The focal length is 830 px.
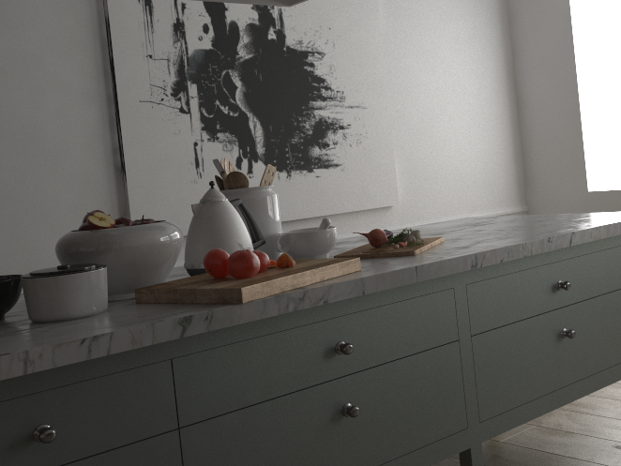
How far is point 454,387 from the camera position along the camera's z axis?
205 cm

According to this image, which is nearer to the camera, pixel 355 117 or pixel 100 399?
pixel 100 399

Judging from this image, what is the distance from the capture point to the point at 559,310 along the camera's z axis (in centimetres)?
232

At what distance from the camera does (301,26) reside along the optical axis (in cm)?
406

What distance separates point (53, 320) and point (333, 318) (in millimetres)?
575

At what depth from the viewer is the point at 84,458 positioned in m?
1.48

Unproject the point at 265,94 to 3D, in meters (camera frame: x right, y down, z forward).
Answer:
(-0.21, -0.66, 3.93)

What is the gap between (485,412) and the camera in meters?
2.12

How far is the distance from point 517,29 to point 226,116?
2.24m

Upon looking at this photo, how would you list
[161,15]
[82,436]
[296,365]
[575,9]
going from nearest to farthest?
[82,436]
[296,365]
[161,15]
[575,9]

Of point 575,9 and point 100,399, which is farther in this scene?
point 575,9

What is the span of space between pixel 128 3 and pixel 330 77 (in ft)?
3.65

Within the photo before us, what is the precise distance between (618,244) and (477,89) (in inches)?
101

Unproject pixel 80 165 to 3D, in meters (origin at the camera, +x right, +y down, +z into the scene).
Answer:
(-0.93, -0.28, 3.42)

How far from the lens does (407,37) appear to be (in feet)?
15.0

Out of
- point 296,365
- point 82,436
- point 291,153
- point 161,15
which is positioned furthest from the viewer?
point 291,153

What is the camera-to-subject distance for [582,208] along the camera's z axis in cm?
489

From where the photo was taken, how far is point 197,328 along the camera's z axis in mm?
1505

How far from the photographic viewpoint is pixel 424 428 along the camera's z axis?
1.98 meters

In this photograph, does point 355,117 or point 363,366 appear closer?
point 363,366

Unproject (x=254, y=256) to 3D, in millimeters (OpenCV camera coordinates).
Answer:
(-112, 47, 1699)

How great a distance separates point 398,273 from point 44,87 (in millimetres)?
2071

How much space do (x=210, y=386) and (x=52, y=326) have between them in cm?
31
